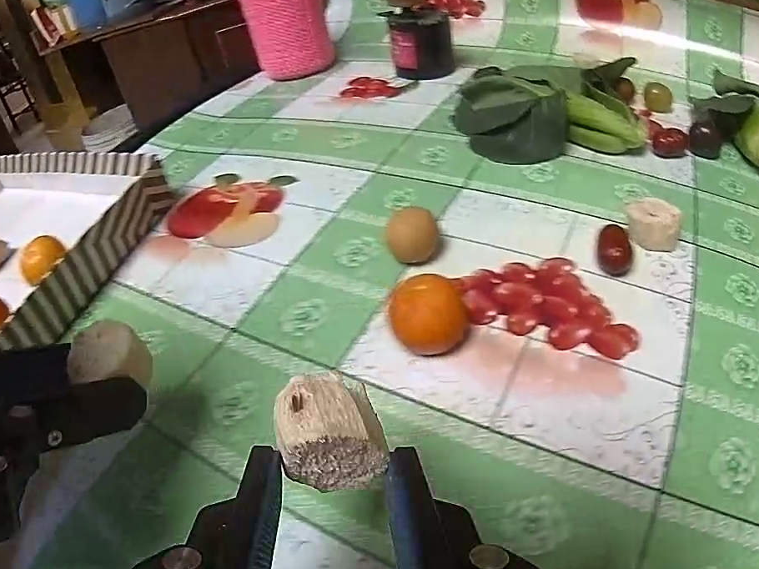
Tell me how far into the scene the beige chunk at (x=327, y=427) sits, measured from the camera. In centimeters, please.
10.9 cm from the camera.

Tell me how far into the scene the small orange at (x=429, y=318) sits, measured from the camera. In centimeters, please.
18.8 cm from the camera.

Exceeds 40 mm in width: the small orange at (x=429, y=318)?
No

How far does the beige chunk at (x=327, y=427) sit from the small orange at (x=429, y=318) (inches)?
~3.6 in

